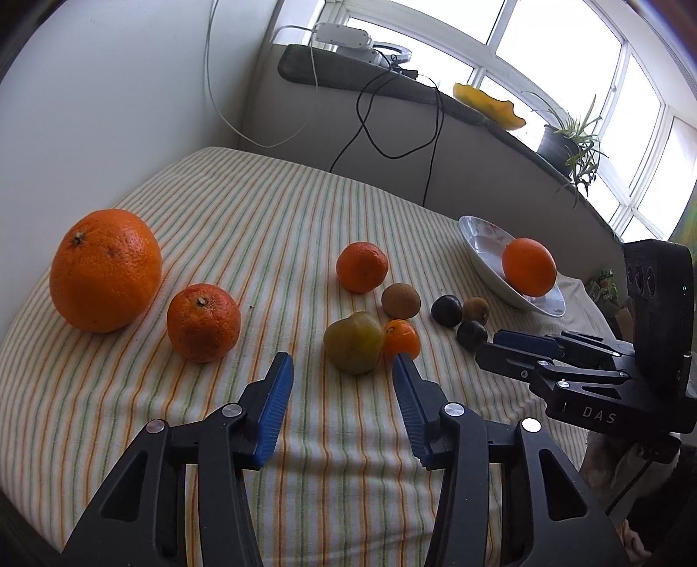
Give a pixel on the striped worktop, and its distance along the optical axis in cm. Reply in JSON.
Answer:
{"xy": [244, 227], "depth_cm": 21.0}

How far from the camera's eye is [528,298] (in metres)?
0.278

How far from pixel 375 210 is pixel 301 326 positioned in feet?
0.640

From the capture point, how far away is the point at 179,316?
4.09 inches

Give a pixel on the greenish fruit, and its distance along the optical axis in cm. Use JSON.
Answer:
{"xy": [353, 343], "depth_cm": 13.2}

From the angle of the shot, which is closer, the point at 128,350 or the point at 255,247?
the point at 128,350

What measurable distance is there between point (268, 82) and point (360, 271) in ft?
1.520

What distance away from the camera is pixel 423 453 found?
0.201 feet

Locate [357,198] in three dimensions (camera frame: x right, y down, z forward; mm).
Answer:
(17, -110, 313)

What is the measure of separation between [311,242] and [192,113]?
264mm

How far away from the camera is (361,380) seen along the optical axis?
0.467ft

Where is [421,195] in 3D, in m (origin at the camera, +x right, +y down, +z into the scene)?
(0.174, -0.208, 0.551)

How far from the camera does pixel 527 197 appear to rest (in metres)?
0.522

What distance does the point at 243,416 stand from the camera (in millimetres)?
74

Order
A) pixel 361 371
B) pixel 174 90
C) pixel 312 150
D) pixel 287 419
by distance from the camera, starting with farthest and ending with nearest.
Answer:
pixel 312 150 > pixel 174 90 > pixel 361 371 > pixel 287 419

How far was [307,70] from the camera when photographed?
1.218 ft

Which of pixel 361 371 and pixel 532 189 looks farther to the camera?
pixel 532 189

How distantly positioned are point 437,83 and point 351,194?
3.774 feet

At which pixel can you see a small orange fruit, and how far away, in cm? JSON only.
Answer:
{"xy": [402, 338], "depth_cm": 14.6}

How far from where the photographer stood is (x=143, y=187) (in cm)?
20.9
